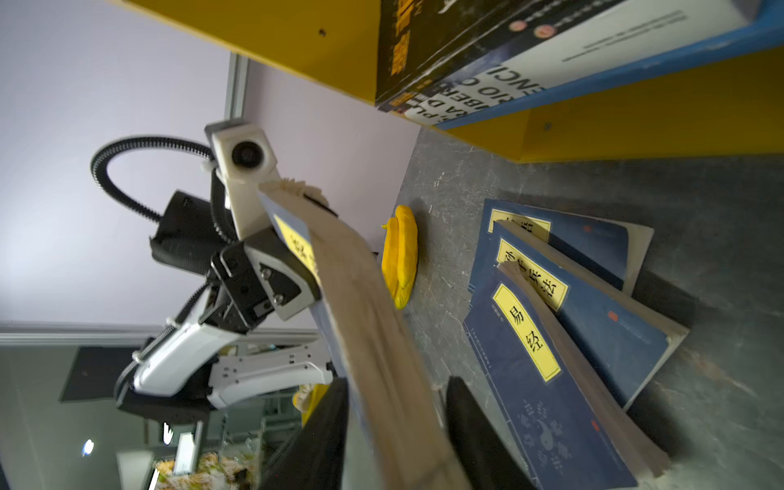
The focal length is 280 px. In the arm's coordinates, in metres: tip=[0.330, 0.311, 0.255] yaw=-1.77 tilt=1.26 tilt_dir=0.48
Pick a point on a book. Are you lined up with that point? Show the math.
Book: pixel (584, 446)
Where the gripper would land, going straight down: (691, 366)
Error right in the picture ≈ -0.079 m
Error up in the picture ≈ -0.061 m
Picture right, in the arm's axes = (cos(yaw), sin(yaw)) = (cos(-1.77), sin(-1.77)) = (-0.198, -0.980)
Picture up, in the arm's axes = (-sin(yaw), cos(yaw)) = (0.980, -0.198)
Move = error right * picture right + error up * picture up = -0.079 * (-0.198, -0.980) + (-0.061) * (0.980, -0.198) = (-0.044, 0.089) m
Target = tip + move = (0.330, 0.311) + (-0.044, 0.089) = (0.286, 0.400) m
Length of the move = sqrt((-0.044)^2 + 0.089^2) = 0.099 m
Lined up (within 0.02 m)? 0.099 >= 0.02, so no
